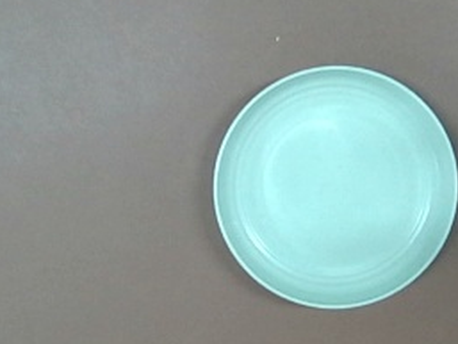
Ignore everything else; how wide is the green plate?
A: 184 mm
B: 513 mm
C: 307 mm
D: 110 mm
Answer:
A
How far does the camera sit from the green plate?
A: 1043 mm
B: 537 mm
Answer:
B
